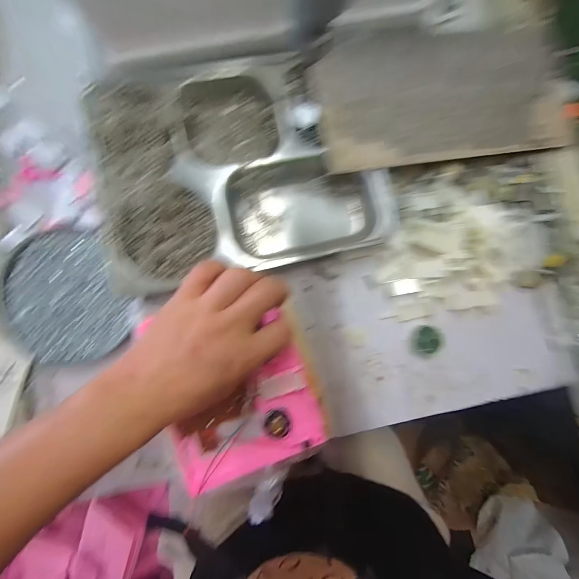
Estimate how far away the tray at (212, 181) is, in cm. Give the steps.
Endpoints: (103, 223), (388, 171)
Physical size ≈ 30.3 cm
Apparent size = √((388 − 103)² + (223 − 171)²) = 290 px
Focal length ≈ 280 px
Distance = focal length × physical size ÷ apparent size = 280 × 30.3 ÷ 290 = 29.3 cm
